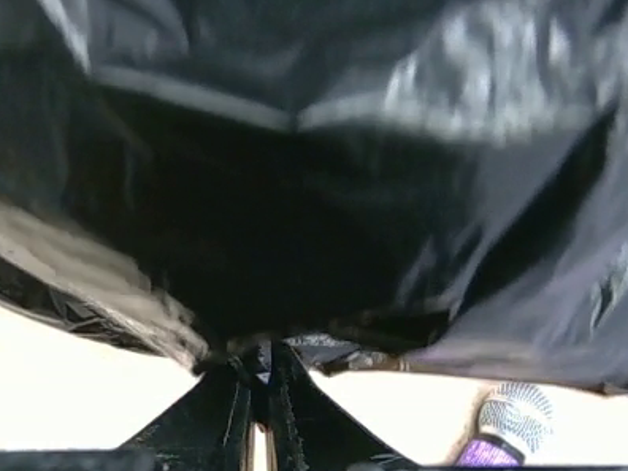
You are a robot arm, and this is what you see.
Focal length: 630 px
Comparing the point at (x=221, y=379) with the point at (x=111, y=408), the nearer to the camera is the point at (x=221, y=379).
The camera is separated from the point at (x=310, y=413) by 0.093 m.
The distance of the point at (x=284, y=403) from the point at (x=172, y=386) is about 0.278 m.
From the viewpoint of this photo, the point at (x=181, y=425) is 0.086 m away.
